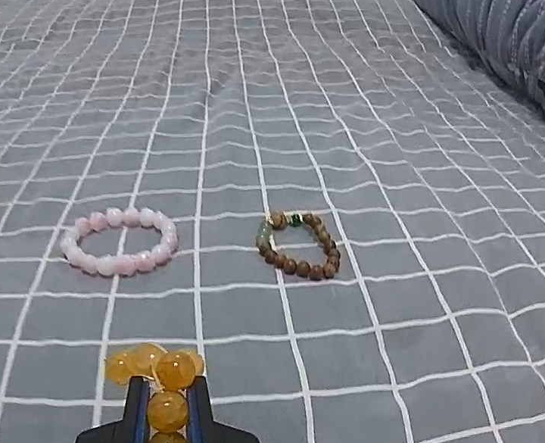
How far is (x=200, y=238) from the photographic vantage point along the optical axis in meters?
0.30

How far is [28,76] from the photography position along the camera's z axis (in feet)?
1.94

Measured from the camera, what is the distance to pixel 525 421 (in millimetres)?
210

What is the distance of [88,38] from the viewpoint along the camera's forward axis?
729 millimetres

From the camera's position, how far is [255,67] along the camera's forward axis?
2.065ft

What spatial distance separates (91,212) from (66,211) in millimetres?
20

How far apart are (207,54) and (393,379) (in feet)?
1.86

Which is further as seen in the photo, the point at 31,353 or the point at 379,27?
the point at 379,27

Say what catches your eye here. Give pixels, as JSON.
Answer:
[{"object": "brown wooden bead bracelet", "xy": [300, 245]}, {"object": "amber bead bracelet", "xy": [166, 408]}, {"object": "pink bead bracelet", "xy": [120, 241]}]

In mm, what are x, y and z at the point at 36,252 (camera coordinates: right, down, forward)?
(-156, 18, 281)

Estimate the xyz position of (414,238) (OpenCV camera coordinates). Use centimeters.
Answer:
(10.3, 1.0, 32.5)

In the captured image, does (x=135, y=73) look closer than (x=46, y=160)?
No

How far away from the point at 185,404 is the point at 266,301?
0.529 feet

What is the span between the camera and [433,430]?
20.4cm

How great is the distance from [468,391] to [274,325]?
4.50 inches

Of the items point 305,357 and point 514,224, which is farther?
point 514,224

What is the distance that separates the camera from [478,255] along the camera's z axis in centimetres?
31.5

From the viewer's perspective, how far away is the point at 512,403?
218 millimetres
